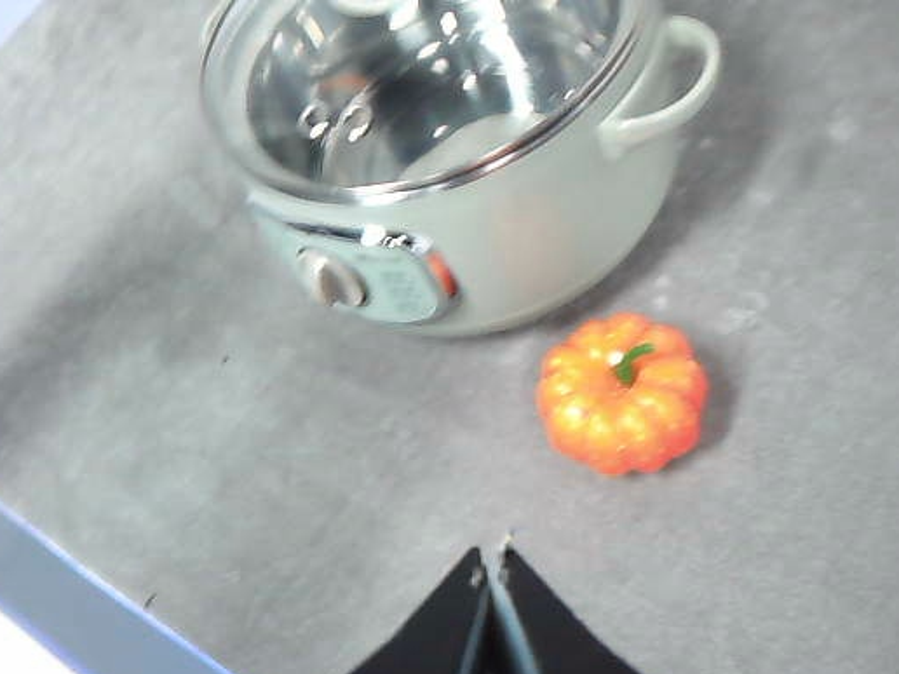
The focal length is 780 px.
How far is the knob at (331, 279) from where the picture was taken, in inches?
That's 16 inches.
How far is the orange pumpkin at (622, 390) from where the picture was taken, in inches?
That's 15 inches.
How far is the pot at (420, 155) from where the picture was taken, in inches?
That's 21 inches.
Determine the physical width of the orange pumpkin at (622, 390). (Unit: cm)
Approximately 8 centimeters.
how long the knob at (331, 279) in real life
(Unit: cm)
Roughly 4 centimeters.
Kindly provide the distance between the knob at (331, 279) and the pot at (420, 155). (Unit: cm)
Approximately 18 centimeters.
